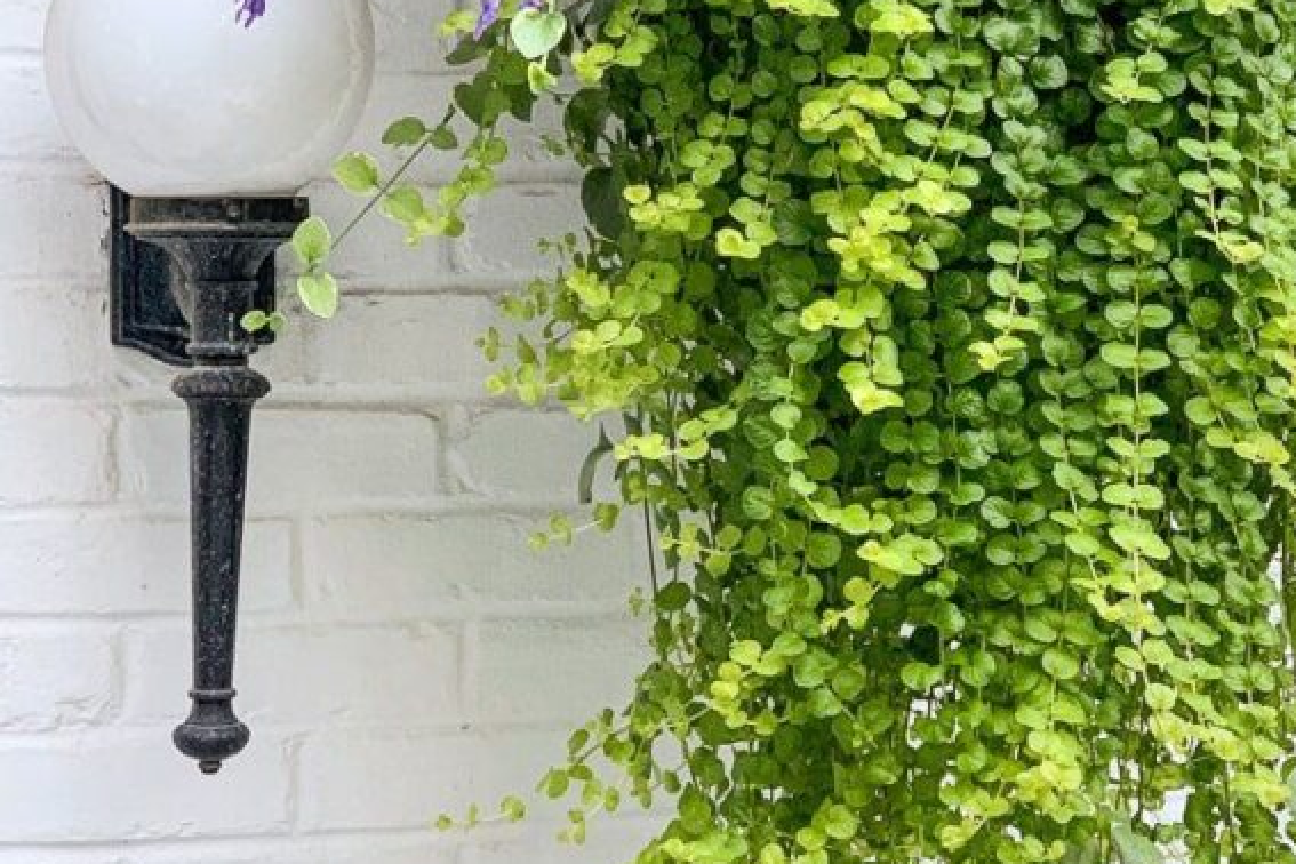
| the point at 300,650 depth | 2.2 m |
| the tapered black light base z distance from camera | 2.0 m |
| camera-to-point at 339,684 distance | 2.2 m |
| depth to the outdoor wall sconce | 2.0 m |
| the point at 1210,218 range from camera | 1.8 m |
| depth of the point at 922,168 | 1.8 m |
